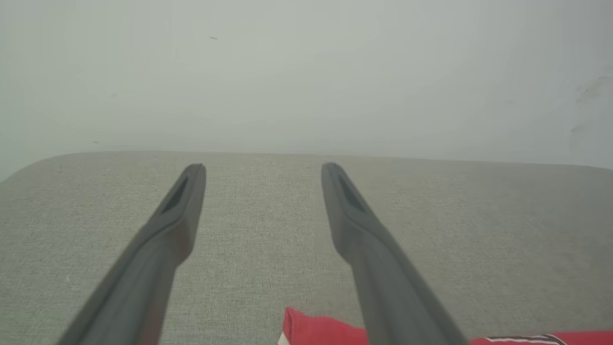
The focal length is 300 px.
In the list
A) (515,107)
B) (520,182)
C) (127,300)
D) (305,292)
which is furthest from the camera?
(515,107)

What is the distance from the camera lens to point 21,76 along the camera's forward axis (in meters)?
0.512

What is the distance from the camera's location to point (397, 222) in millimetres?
357

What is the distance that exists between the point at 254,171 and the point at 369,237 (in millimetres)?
369

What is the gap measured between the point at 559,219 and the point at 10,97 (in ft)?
3.184

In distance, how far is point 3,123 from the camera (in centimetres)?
55.6

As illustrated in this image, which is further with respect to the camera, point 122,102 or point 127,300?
point 122,102

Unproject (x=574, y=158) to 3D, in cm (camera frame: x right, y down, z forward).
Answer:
(66.9, -3.5, 78.9)

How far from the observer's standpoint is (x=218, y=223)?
1.050ft

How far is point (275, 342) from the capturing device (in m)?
0.224

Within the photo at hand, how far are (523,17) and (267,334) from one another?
0.721m

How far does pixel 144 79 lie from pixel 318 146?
0.394m

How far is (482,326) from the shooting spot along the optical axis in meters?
0.260

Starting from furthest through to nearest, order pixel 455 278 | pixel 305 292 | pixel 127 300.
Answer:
pixel 455 278 → pixel 305 292 → pixel 127 300

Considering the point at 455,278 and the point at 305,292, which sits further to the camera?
the point at 455,278

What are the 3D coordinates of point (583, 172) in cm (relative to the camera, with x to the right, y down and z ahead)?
(48.2, 0.0, 55.0)

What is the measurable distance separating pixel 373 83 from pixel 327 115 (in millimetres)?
113

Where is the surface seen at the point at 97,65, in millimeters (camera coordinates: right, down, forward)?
(-413, -211, 523)

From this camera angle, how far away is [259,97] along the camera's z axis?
601 millimetres

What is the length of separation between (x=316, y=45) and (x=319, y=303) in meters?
0.470

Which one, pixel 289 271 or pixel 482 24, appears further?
pixel 482 24

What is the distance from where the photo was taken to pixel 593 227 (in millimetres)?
395

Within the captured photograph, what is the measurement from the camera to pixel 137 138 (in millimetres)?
612
